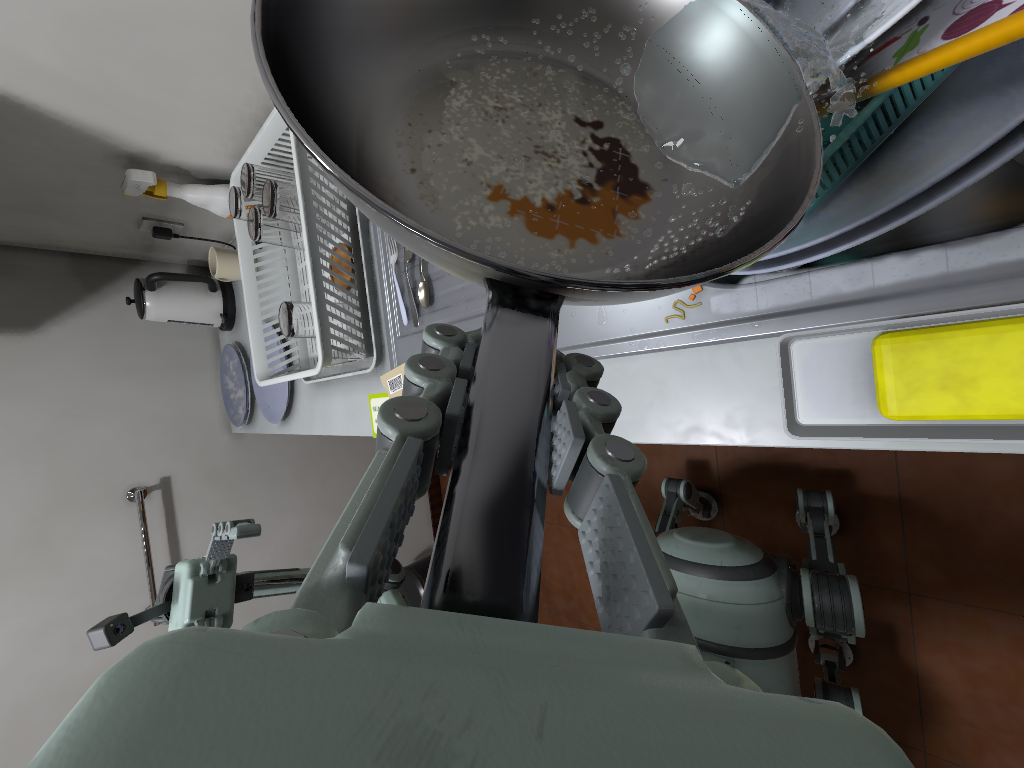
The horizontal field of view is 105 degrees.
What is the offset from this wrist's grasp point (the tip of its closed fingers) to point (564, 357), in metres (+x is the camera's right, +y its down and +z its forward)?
(0.020, -0.002, -0.009)

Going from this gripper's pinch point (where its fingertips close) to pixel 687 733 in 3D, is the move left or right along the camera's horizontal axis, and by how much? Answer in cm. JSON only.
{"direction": "right", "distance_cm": 1.8}

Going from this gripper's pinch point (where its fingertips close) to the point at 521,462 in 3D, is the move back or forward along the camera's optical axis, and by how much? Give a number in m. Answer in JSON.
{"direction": "back", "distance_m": 0.038}

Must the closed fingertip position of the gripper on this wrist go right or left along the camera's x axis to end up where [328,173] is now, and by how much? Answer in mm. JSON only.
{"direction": "left", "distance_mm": 66}

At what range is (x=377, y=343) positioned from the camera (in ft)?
2.29

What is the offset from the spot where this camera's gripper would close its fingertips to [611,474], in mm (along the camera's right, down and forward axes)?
(24, 28, -58)

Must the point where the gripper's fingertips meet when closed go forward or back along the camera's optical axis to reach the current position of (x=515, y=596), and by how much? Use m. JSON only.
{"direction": "back", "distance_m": 0.054}

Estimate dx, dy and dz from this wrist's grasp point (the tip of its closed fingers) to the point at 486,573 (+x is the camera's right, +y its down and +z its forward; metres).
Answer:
(-0.005, 0.054, -0.053)

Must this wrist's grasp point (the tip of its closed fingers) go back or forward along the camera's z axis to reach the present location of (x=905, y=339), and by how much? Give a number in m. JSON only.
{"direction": "forward", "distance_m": 0.099}

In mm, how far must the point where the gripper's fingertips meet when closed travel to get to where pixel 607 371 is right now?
293

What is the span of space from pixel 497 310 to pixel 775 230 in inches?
5.37

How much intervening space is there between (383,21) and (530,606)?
1.003ft

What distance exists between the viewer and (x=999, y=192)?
33.2cm

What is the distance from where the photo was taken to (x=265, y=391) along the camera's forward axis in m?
1.12

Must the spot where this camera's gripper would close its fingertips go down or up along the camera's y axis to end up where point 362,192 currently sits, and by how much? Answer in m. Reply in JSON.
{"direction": "up", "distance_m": 0.058}

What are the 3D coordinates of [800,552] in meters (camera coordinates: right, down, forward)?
(0.783, 0.457, 1.062)

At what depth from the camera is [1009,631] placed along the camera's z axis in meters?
0.83

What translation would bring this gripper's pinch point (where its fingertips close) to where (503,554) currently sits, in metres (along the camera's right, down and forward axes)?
(-0.001, 0.051, -0.050)

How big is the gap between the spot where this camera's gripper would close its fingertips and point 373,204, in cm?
7.3
